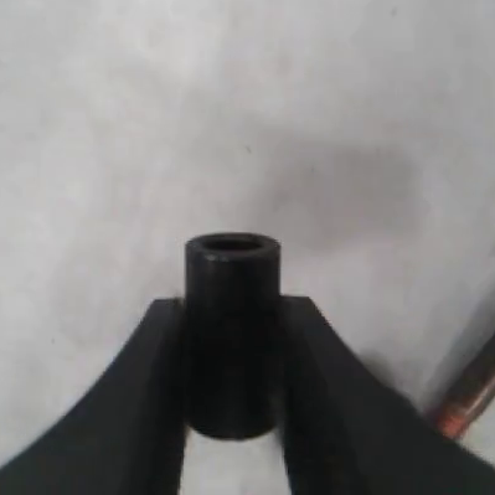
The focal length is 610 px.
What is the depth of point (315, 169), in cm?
20.9
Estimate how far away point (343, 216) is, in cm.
20.8
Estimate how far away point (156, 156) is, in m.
0.206
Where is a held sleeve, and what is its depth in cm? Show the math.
Position in the image: (235, 334)
Edge pixels: (232, 233), (232, 439)
Size in pixels = 439 - 233 = 206 px
True size ≈ 3.8 cm
Distance = focal length * true size / size in pixels = 610 * 3.8 / 206 = 11.3 cm
